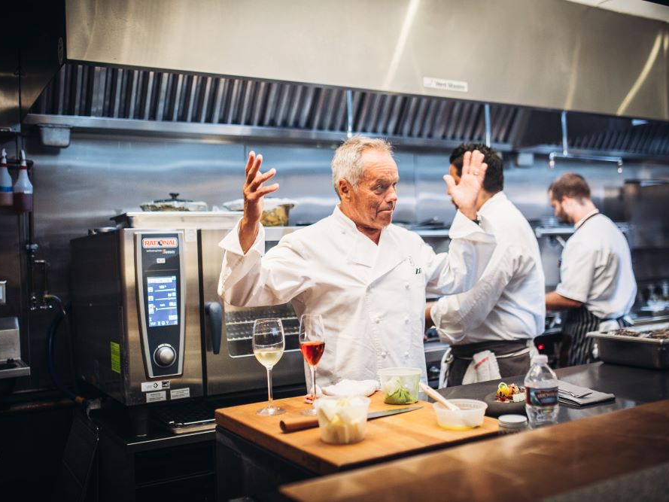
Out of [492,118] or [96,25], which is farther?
[492,118]

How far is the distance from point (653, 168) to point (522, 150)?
210cm

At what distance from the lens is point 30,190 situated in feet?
11.1

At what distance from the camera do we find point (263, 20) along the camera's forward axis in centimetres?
267

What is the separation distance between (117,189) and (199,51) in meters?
1.48

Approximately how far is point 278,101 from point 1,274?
195 centimetres

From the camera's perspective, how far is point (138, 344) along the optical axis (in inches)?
105

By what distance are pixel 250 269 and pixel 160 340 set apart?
2.62ft

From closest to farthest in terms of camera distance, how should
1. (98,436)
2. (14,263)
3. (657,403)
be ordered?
(657,403), (98,436), (14,263)

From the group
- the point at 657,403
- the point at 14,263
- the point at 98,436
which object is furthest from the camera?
the point at 14,263

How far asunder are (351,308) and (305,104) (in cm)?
214

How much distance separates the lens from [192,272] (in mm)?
2837

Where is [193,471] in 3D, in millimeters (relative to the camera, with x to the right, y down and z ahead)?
(-601, 942, 2708)

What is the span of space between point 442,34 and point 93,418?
8.33ft

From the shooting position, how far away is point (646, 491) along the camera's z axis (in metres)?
1.08

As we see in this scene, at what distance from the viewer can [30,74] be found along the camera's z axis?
3349 millimetres

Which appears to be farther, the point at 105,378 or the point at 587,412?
the point at 105,378

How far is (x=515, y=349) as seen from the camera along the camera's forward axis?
9.75ft

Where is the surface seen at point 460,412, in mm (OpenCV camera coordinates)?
(301, 386, 1510)

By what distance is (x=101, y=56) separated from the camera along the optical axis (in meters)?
2.37

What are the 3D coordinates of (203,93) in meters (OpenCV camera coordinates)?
(-0.80, -0.96, 3.87)

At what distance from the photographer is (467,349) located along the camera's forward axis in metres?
3.03

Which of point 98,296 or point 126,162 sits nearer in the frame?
point 98,296
